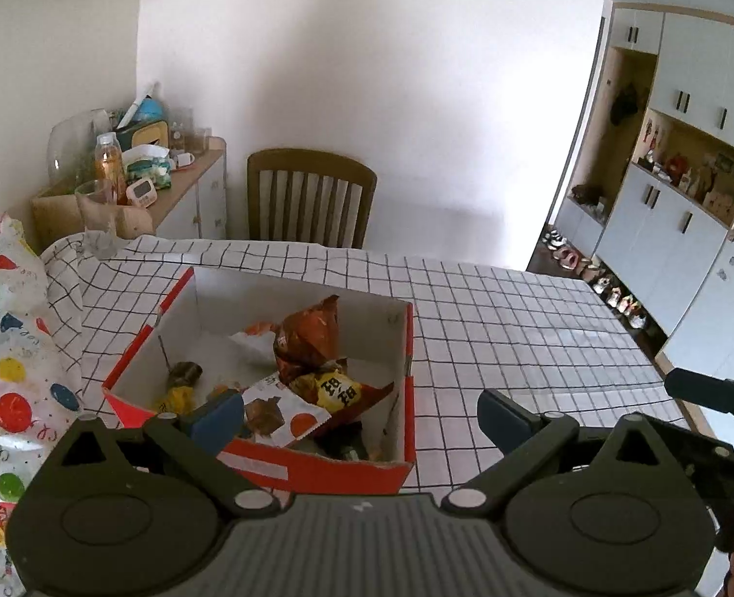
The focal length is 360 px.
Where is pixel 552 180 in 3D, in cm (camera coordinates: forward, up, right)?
(125.8, 46.9, 73.7)

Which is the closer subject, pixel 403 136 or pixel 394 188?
pixel 403 136

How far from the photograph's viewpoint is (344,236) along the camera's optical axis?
48.51 inches

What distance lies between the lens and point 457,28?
904 mm

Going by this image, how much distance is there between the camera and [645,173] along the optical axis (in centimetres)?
182.4

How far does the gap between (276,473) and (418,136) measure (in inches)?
44.84

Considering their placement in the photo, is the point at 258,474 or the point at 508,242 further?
the point at 508,242

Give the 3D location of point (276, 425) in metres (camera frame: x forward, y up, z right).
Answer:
(0.298, -0.111, -0.079)

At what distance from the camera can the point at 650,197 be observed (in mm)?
1804

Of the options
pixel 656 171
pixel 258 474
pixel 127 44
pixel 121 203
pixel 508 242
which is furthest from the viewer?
pixel 656 171

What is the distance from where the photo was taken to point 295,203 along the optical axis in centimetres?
121.7

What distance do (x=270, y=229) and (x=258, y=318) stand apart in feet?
2.95

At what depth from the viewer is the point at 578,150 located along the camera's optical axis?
8.227 ft

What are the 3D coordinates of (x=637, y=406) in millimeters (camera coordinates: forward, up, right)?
(461, -177, 452)

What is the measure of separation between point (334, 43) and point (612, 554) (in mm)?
1225

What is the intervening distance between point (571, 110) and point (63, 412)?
1.58 metres

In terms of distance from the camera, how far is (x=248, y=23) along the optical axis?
84.5 centimetres

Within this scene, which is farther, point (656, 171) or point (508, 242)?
point (656, 171)

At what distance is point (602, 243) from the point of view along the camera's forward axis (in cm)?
231.9

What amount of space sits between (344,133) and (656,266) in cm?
208.6

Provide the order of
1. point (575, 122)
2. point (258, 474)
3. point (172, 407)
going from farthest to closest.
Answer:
point (575, 122), point (172, 407), point (258, 474)

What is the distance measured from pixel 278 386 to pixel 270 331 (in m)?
0.10

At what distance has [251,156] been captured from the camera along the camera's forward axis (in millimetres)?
1092
